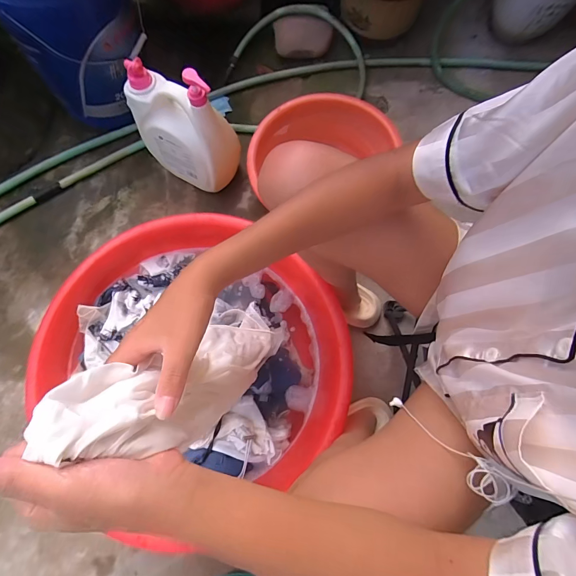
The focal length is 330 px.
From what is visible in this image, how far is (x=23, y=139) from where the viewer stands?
0.872 meters

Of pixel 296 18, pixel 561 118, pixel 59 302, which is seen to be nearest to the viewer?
pixel 561 118

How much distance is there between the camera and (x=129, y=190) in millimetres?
895

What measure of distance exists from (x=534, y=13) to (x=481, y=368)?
3.410 feet

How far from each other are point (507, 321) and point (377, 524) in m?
0.210

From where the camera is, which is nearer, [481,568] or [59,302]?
[481,568]

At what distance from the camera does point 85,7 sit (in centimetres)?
66.2

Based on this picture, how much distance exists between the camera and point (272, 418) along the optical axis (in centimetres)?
68.3

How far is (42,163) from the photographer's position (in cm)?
86.6

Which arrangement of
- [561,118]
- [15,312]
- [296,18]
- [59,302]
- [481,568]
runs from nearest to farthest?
[561,118] → [481,568] → [59,302] → [15,312] → [296,18]

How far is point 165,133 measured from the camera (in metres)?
0.739

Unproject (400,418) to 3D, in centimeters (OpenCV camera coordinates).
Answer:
(15.1, 17.5, 43.8)

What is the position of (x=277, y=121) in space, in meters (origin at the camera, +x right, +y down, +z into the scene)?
(-0.026, -0.396, 0.779)

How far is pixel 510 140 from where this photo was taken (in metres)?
0.241

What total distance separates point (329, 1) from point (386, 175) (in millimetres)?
871

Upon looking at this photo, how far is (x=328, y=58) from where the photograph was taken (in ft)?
3.077

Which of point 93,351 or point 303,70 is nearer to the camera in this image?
point 93,351

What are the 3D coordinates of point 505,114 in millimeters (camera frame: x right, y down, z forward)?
(159, -127, 239)

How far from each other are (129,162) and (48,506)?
917 mm

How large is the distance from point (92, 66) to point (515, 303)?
37.59 inches

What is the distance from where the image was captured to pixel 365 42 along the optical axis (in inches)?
36.29

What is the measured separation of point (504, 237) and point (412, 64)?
0.880 m
